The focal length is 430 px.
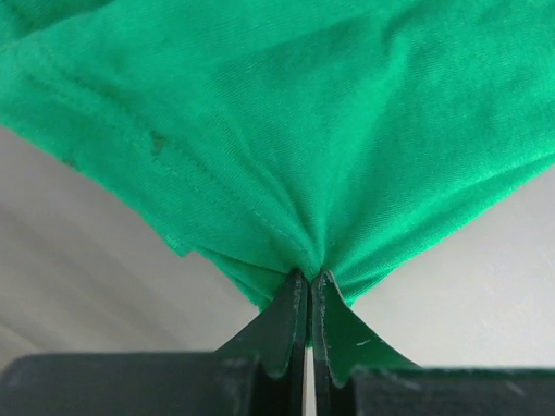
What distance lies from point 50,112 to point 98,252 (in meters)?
0.049

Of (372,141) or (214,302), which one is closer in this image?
(372,141)

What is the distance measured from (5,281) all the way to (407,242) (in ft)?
0.465

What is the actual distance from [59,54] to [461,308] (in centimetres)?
15.6

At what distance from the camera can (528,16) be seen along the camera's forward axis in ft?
0.369

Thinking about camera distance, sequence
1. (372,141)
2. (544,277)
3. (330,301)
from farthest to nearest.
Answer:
(544,277) → (372,141) → (330,301)

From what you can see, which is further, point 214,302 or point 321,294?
point 214,302

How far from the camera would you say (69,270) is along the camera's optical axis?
154mm

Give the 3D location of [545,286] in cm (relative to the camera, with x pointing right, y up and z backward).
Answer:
(10.2, -3.0, -15.2)

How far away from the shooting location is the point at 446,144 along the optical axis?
4.95 inches

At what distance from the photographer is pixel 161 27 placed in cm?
11.6

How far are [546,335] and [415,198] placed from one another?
0.306ft

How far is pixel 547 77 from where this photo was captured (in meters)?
0.117

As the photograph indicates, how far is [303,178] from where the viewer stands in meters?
0.133

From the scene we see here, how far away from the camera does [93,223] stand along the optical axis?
0.145m

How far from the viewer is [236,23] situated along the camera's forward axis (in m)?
0.117

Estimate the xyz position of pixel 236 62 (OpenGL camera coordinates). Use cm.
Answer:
(-1.1, 4.1, -12.3)

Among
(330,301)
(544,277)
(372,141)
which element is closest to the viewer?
(330,301)

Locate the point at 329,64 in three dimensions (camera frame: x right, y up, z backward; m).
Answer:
(0.015, 0.040, -0.121)

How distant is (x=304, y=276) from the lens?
136mm

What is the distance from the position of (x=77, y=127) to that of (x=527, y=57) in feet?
0.426

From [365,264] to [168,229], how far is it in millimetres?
65

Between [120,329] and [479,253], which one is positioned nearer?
[479,253]
